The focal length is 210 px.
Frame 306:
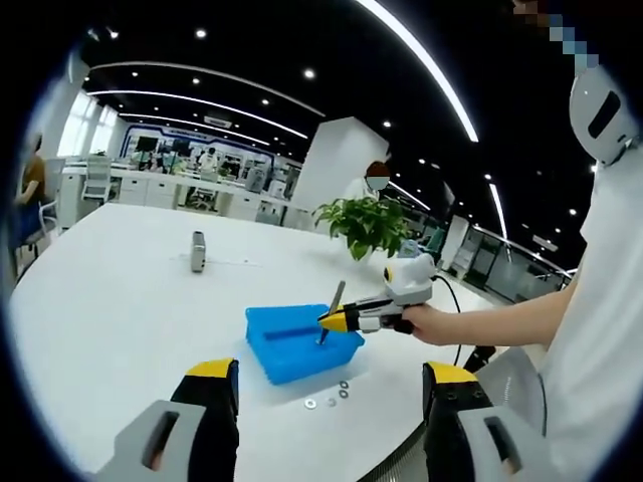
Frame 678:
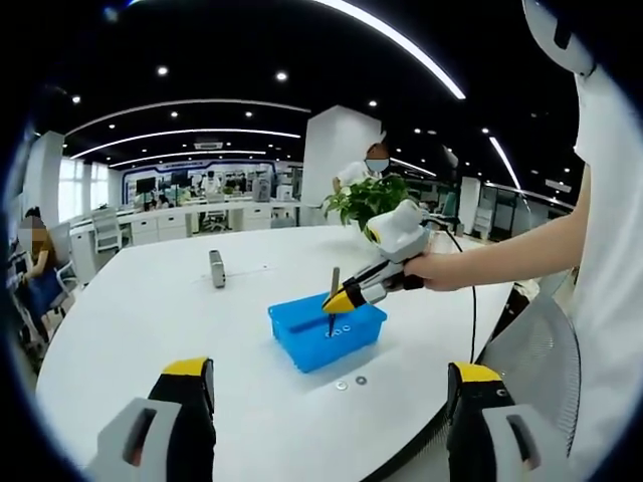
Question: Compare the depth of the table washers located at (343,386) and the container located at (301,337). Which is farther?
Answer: The container

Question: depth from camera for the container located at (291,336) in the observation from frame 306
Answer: Approximately 0.354 meters

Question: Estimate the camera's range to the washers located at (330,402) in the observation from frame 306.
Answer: Approximately 0.245 meters

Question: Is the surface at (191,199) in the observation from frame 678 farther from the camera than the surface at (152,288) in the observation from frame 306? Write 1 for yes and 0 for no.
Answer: 1

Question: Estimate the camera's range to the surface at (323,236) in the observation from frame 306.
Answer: Approximately 1.349 meters

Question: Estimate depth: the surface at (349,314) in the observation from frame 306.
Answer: Approximately 0.312 meters

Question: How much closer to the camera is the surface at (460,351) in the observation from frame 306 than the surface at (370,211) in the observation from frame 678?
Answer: 0.304 meters

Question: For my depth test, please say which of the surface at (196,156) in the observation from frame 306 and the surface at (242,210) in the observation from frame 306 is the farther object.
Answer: The surface at (196,156) in the observation from frame 306

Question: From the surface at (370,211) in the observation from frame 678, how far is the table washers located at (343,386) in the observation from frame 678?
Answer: Approximately 0.650 meters

